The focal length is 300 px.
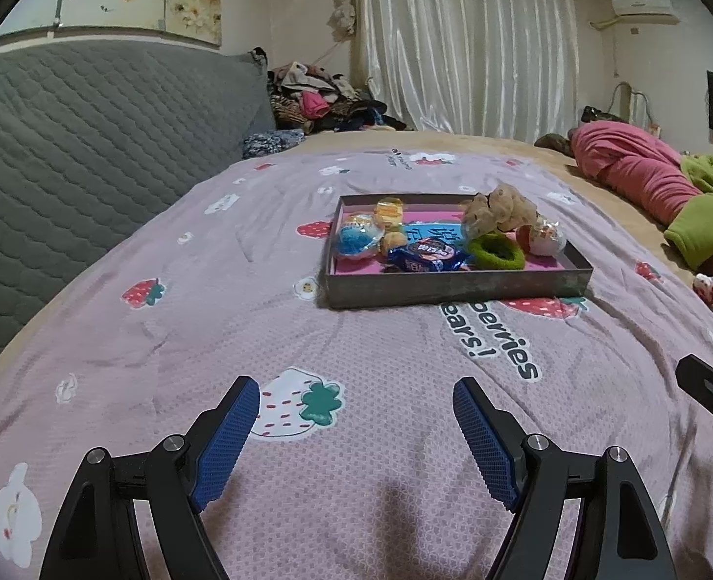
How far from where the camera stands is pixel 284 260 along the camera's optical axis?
0.362 m

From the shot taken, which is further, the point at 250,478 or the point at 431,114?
the point at 431,114

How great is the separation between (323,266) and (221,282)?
0.396 feet

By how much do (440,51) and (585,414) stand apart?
2.781 m

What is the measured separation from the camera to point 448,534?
0.112 meters

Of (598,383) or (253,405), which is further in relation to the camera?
(598,383)

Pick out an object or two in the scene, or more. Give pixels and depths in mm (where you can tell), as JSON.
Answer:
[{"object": "yellow wrapped sweet", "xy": [389, 208], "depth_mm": 422}, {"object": "lilac strawberry-print sheet", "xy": [315, 454], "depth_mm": 160}, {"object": "beige scrunchie", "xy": [498, 208], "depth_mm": 315}, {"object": "green hair tie", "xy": [495, 253]}, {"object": "blue snack packet", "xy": [425, 257], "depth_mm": 306}, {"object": "grey quilted headboard", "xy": [95, 136]}]

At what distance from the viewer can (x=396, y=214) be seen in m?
0.411

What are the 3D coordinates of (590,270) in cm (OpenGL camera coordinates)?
(26.7, 2.5, -27.0)

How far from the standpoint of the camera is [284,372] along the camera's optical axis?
21.5 cm

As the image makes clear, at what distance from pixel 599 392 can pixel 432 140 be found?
4.126 feet

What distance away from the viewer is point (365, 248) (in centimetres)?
33.1

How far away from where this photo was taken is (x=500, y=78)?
2.012 m

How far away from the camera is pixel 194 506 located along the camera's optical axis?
0.053 m

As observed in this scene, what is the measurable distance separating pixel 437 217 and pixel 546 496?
439 millimetres

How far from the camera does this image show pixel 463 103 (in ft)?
7.062

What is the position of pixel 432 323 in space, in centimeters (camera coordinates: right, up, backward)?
(6.8, -3.0, -26.7)

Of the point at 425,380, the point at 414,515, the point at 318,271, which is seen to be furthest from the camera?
the point at 318,271
